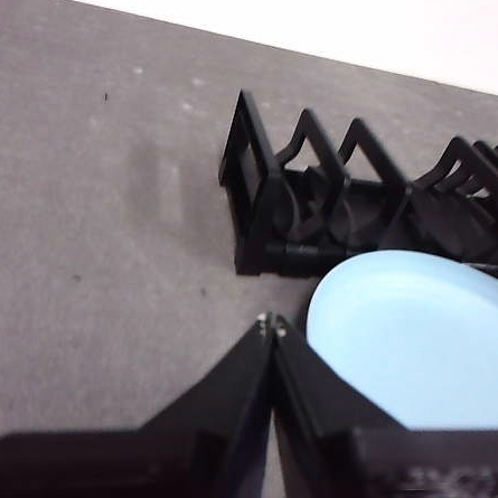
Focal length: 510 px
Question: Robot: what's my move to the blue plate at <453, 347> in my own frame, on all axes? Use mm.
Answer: Right: 120 millimetres; down: 118 millimetres; forward: 172 millimetres.

